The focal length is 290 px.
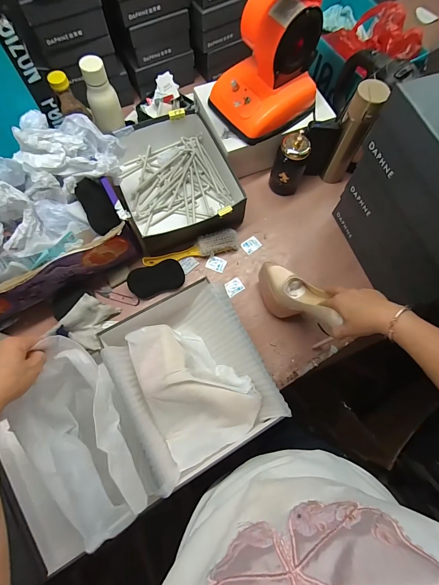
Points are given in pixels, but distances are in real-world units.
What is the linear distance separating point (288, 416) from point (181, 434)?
21.4 centimetres

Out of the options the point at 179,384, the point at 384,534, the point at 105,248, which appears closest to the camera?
the point at 384,534

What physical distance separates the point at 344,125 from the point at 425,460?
0.899m

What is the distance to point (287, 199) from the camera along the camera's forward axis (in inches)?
30.52

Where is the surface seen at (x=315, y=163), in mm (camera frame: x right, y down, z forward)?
(249, -335, 759)

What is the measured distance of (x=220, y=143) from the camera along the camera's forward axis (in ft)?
2.310

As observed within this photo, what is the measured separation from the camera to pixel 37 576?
48.1 centimetres

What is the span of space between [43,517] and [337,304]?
646 millimetres

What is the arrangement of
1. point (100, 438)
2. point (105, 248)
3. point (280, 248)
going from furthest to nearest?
point (280, 248)
point (105, 248)
point (100, 438)

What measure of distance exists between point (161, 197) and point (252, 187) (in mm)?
239

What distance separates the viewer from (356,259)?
708mm

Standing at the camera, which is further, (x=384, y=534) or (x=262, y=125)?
(x=262, y=125)

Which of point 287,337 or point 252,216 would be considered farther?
point 252,216

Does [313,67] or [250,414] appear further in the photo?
[313,67]

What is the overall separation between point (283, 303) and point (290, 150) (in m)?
0.351

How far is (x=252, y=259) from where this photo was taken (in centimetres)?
72.0

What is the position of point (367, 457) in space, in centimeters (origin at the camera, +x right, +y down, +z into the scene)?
(46.6, 52.0, 92.2)

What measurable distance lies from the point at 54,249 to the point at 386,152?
24.07 inches

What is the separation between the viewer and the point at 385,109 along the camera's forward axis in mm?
457

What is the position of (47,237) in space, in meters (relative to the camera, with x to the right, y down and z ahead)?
(-0.357, -0.113, 0.606)

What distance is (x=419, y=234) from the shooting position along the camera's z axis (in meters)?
0.471

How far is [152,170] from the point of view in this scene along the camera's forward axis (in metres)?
0.776

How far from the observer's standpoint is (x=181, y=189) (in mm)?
760
